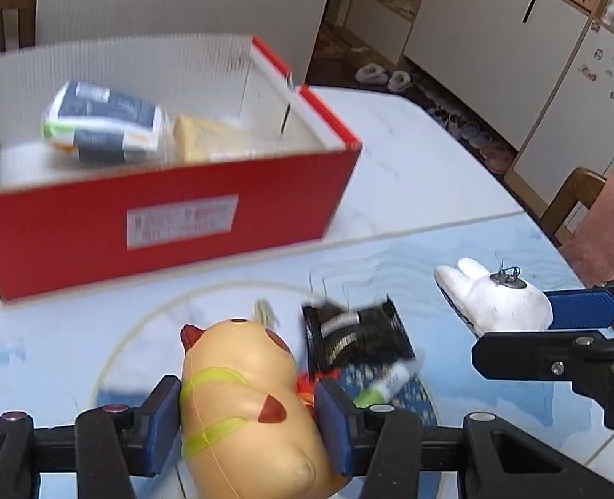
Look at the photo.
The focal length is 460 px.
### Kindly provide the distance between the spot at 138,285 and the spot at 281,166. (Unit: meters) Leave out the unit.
0.140

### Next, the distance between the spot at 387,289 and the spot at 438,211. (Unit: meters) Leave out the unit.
0.154

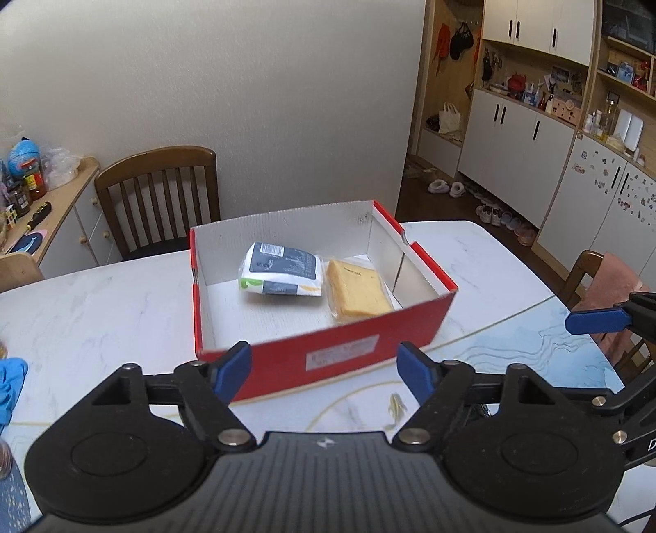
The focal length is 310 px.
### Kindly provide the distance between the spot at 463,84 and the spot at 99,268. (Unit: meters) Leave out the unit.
2.976

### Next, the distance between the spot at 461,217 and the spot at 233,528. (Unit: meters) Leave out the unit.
2.452

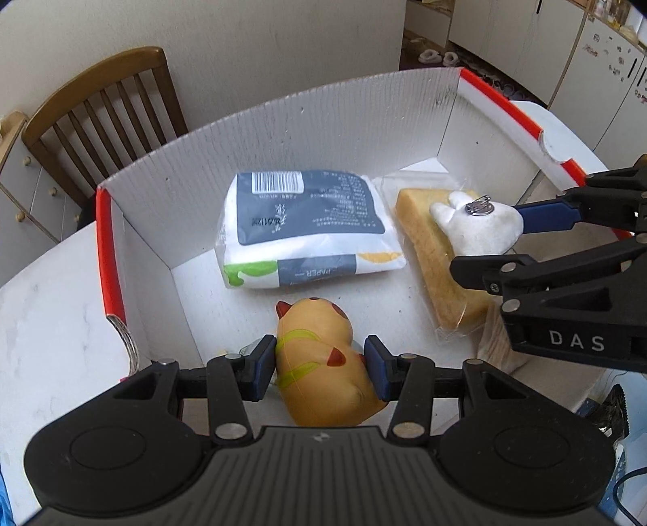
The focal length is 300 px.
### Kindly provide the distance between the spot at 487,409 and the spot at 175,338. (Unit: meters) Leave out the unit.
0.168

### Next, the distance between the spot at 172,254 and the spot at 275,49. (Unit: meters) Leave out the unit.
0.859

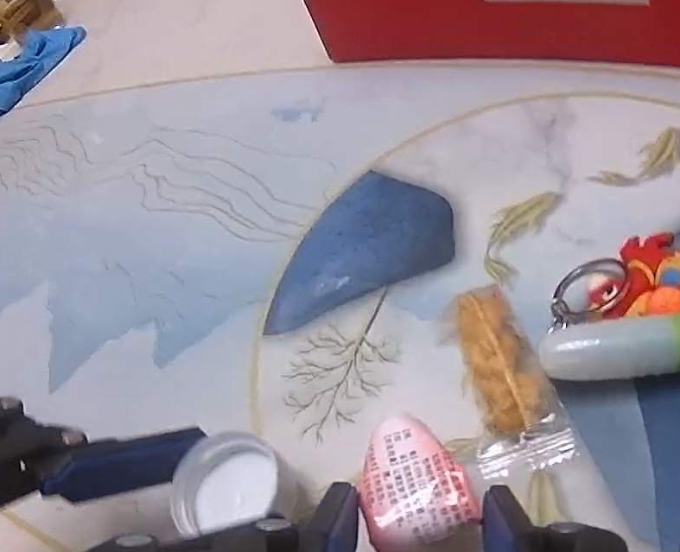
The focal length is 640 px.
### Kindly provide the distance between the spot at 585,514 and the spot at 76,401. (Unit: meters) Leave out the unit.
0.224

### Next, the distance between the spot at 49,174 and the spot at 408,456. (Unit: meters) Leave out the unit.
0.377

